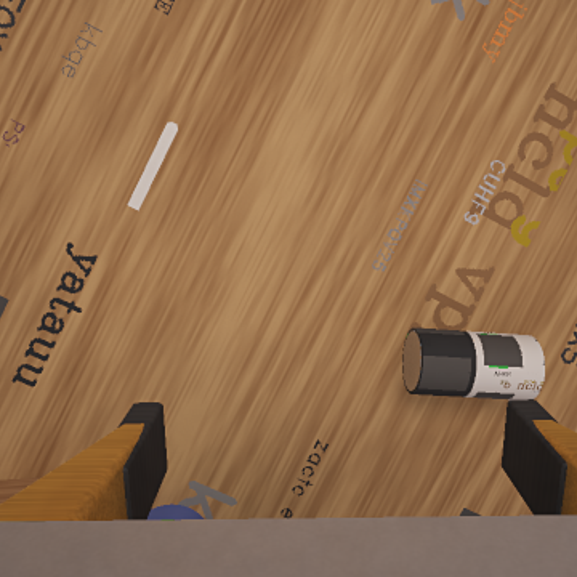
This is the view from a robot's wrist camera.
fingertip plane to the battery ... 0.105 m
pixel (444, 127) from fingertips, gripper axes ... 0.066 m right, 0.087 m up and 0.154 m forward
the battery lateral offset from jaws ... 0.072 m right
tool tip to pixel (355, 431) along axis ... 0.127 m
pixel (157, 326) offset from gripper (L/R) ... 0.080 m left
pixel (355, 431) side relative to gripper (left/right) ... right
